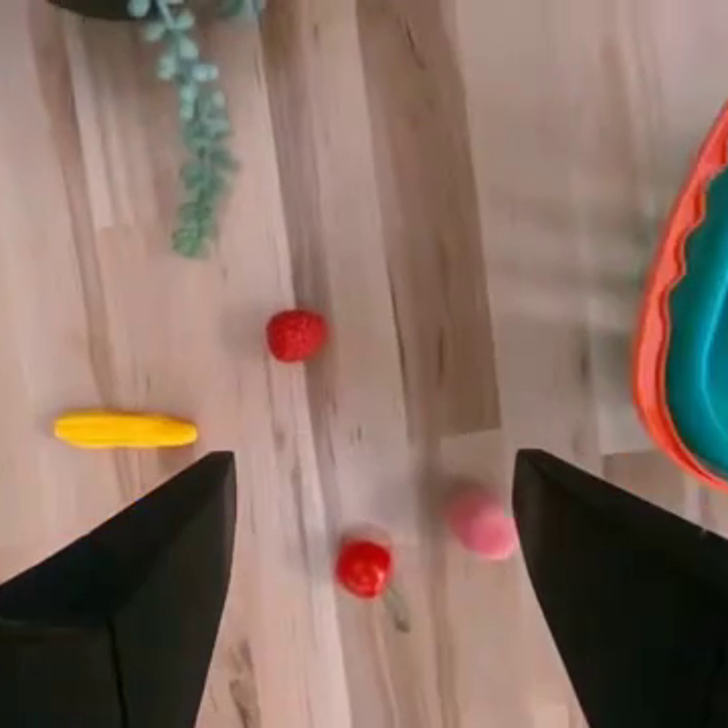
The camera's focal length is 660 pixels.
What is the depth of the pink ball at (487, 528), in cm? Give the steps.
Actual span ≈ 3.6 cm
Opposite edges: (455, 496), (511, 552)
Span in pixels = √((511 - 455)² + (552 - 496)²) = 79 px
Depth = focal length × actual span / span in pixels = 660 × 3.6 / 79 = 30.1 cm
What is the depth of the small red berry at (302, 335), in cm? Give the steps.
Actual span ≈ 2.6 cm
Opposite edges: (267, 335), (326, 335)
Span in pixels = 326 - 267 = 59 px
Depth = focal length × actual span / span in pixels = 660 × 2.6 / 59 = 29.1 cm
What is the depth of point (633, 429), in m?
0.30
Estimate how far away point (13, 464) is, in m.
0.31
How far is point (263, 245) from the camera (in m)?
0.30
